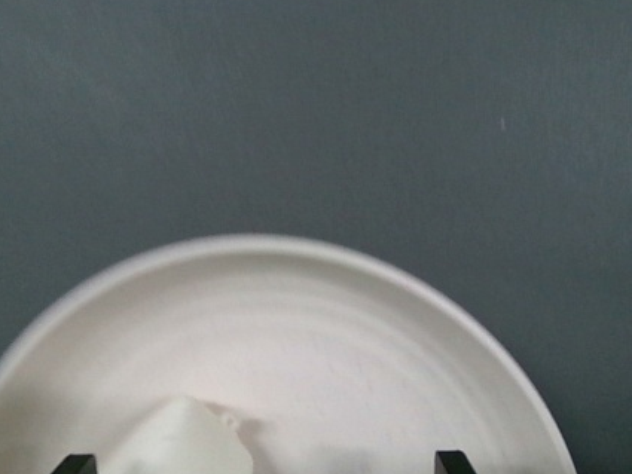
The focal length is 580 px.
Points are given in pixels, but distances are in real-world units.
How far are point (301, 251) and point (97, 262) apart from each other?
0.080m

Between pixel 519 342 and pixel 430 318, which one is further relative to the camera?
pixel 519 342

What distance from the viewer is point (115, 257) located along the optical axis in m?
0.201

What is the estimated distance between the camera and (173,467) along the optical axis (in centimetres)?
16.3

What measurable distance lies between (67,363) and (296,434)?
0.258 ft

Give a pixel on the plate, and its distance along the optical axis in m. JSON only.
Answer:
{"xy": [388, 355], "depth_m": 0.185}

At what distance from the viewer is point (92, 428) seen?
191 mm

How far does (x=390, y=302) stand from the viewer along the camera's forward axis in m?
0.175

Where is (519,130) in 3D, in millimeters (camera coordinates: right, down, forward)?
(68, -35, 195)

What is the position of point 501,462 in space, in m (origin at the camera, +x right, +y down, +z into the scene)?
(0.058, 0.071, 0.178)

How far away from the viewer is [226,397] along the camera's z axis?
19.2 cm

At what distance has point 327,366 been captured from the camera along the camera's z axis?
189 millimetres

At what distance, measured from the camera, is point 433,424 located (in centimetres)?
18.5

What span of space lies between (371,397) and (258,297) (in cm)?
5.0

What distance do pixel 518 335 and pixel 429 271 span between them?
0.037 m

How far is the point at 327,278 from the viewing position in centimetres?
17.7

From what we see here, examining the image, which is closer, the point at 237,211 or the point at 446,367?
the point at 446,367
